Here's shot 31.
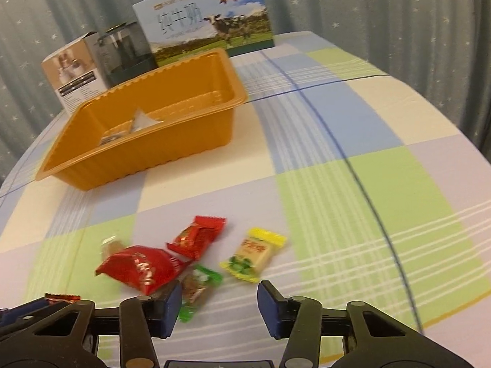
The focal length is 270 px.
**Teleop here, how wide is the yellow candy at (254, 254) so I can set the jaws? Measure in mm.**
Approx. 26 mm.

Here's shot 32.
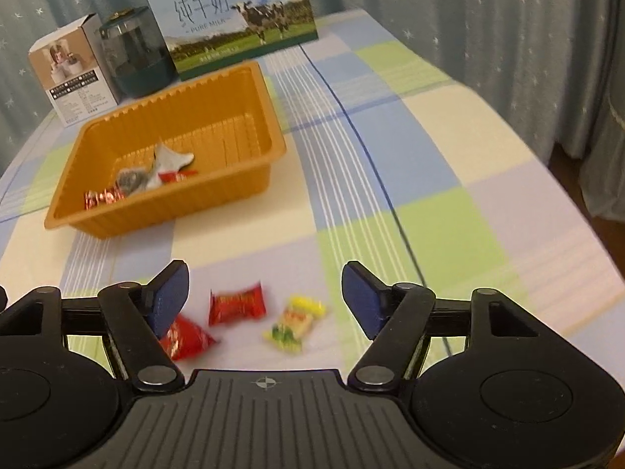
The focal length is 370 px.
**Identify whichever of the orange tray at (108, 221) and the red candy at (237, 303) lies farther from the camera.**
The orange tray.

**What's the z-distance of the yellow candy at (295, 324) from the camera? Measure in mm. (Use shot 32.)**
Approx. 262 mm.

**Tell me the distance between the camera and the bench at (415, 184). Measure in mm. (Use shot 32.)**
Approx. 345 mm.

